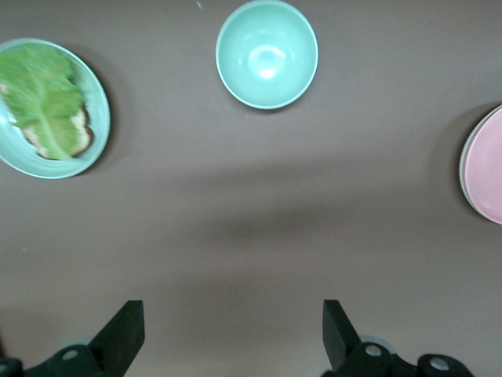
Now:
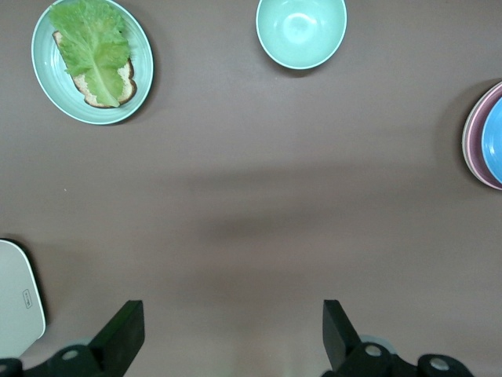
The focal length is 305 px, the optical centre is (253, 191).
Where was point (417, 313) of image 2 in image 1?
hidden
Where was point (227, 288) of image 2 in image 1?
[211, 345]
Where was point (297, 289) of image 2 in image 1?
[288, 342]
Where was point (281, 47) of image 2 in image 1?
[249, 83]
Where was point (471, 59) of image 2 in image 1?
[462, 83]
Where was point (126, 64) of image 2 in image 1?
[79, 112]
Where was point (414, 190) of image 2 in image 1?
[410, 228]
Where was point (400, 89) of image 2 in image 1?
[386, 119]
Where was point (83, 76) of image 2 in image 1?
[32, 128]
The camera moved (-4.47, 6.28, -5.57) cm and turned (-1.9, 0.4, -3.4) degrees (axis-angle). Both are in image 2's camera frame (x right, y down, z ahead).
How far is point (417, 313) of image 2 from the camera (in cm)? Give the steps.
In image 1: hidden, so can't triangulate
Depth by eye ≈ 62.6 cm
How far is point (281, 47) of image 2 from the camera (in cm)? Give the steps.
In image 1: (249, 83)
Lens distortion: small
Without the rotation = (249, 83) rotated by (1.9, -0.4, 3.4) degrees = (254, 71)
Parallax in x = 254 − 281 = -27 px
Pixels from centre = 254 − 253 = 1 px
Depth = (focal length × move right − pixels from centre × move ahead) / parallax = (305 × (-4.47) − 1 × (-5.57)) / (-27) = (-1363.35 − (-5.57)) / (-27) = -1357.78 / (-27) = 50.3 cm
